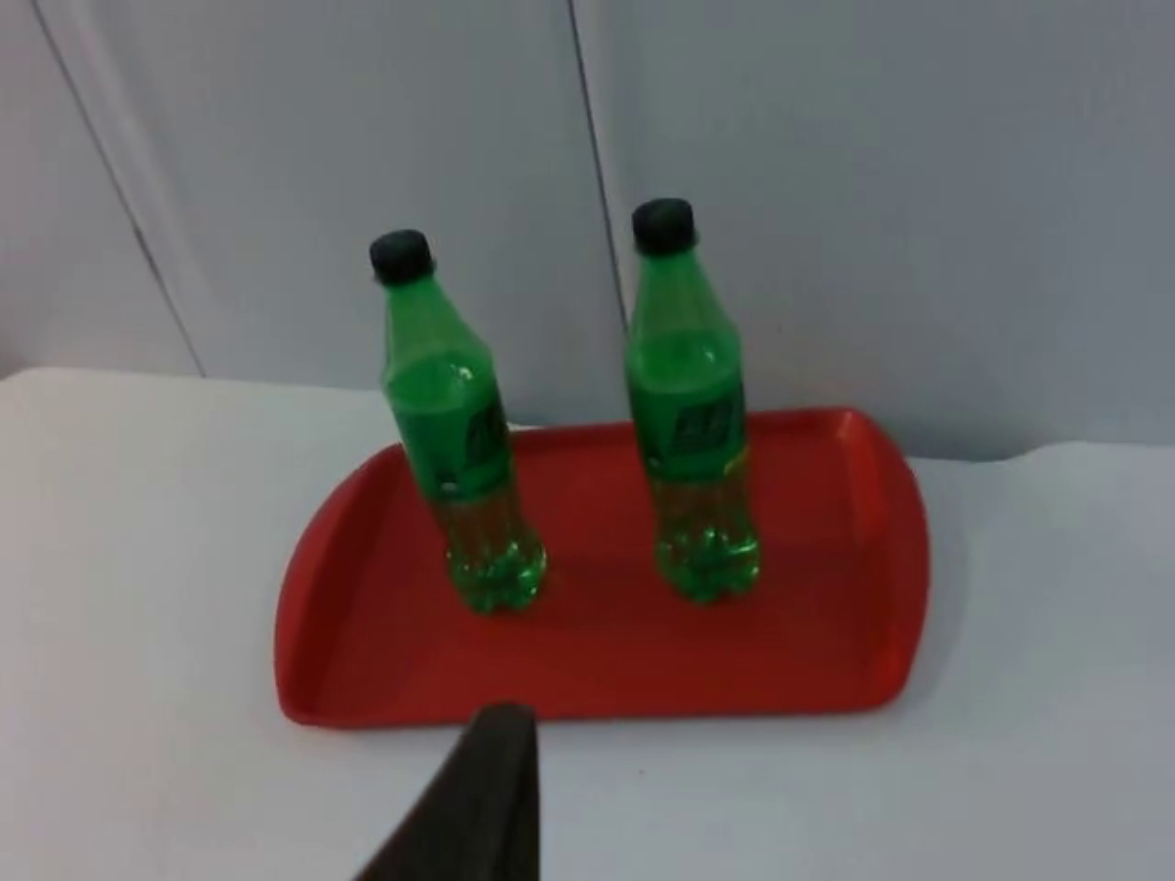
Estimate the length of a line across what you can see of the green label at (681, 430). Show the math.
Actual size ~ 5.6 cm
Endpoints: (637, 435), (743, 424)
Size in the image = sqrt((743 - 637)**2 + (435 - 424)**2) = 107 px
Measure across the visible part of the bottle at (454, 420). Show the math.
Actual size ~ 5.6 cm
Endpoints: (401, 435), (502, 407)
Size in the image = sqrt((502 - 401)**2 + (435 - 407)**2) = 105 px
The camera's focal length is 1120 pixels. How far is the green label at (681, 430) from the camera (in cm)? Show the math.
Depth = focal length * actual size / size in the image = 1120 * 5.6 / 107 = 58.6 cm
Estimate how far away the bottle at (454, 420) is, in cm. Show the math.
Depth = focal length * actual size / size in the image = 1120 * 5.6 / 105 = 59.7 cm
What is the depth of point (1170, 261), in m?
0.616
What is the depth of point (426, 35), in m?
0.686
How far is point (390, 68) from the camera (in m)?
0.710
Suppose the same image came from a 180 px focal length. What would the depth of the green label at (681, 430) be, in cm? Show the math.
Depth = focal length * actual size / size in the image = 180 * 5.6 / 107 = 9.4 cm
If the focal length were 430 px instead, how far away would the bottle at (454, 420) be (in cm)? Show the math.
Depth = focal length * actual size / size in the image = 430 * 5.6 / 105 = 22.9 cm
